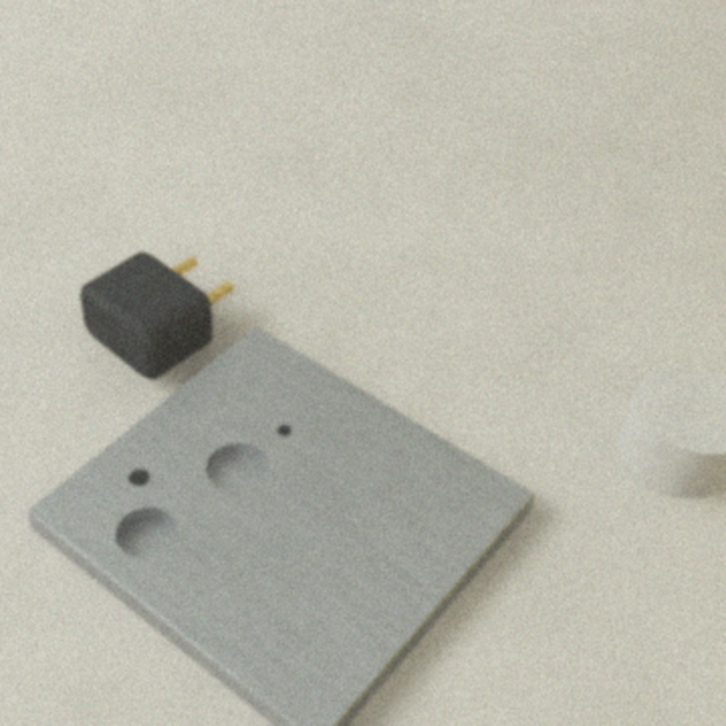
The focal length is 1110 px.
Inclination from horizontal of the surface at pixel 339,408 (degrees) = 0
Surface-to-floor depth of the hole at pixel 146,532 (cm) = 0.6
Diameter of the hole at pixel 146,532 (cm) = 1.8
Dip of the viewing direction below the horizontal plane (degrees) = 46
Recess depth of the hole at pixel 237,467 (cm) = 0.5
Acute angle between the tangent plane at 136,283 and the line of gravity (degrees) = 90
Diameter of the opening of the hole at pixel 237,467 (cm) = 2.0
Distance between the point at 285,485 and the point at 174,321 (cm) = 6.9
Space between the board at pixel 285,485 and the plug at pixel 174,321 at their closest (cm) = 1.0
